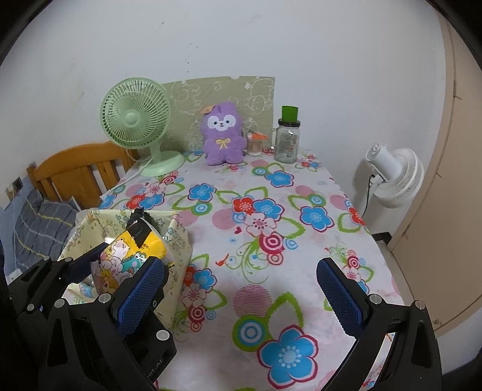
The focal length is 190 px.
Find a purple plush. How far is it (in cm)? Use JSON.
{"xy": [221, 125], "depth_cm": 54.6}
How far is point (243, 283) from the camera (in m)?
0.275
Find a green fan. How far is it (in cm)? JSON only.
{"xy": [136, 107], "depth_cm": 37.5}
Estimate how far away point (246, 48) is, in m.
0.454
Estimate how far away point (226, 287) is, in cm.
27.1
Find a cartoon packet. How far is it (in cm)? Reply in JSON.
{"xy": [117, 263], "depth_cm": 11.7}
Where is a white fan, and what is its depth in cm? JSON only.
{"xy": [395, 185], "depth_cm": 54.2}
